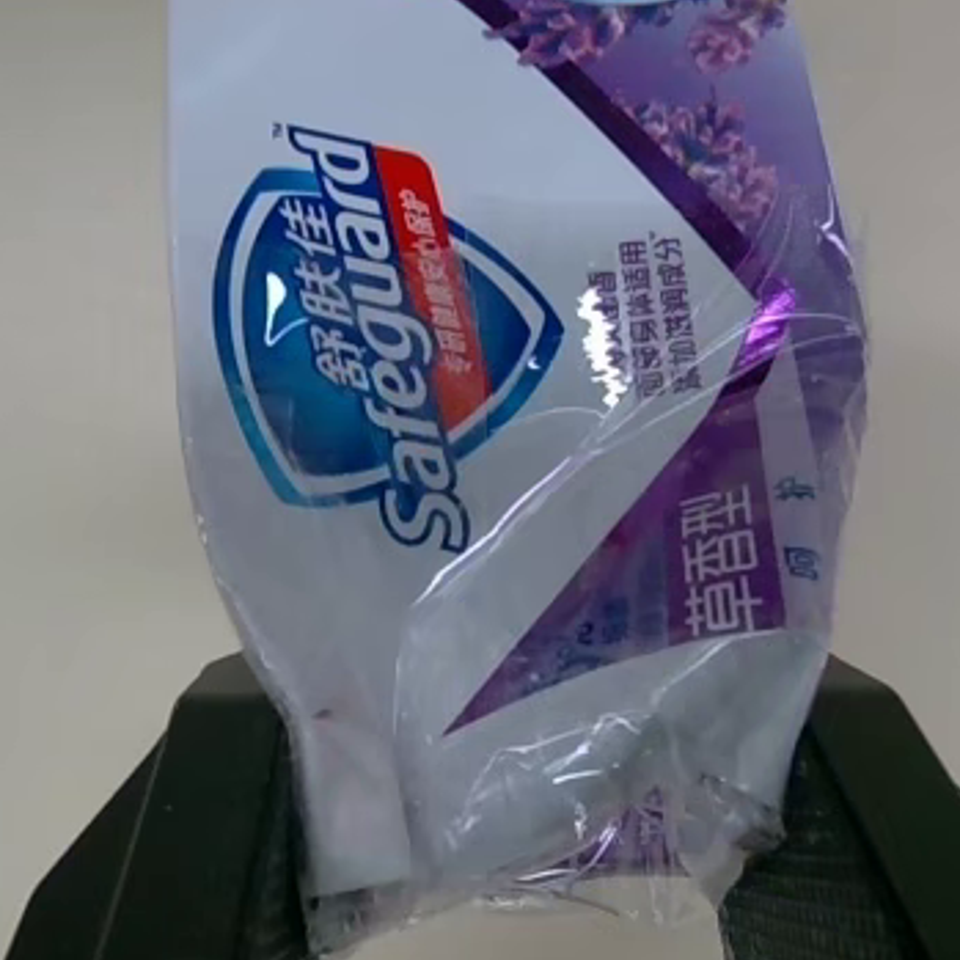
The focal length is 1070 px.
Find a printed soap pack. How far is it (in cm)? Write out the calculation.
Pixel: (518, 312)
Edges: (185, 431), (859, 431)
Apparent size = 859 - 185 = 674 px
Actual size ≈ 5.4 cm
Distance from the camera = focal length * actual size / apparent size = 1070 * 5.4 / 674 = 8.6 cm
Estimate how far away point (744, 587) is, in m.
0.08
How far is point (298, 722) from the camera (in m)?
0.08
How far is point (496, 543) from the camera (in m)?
0.08
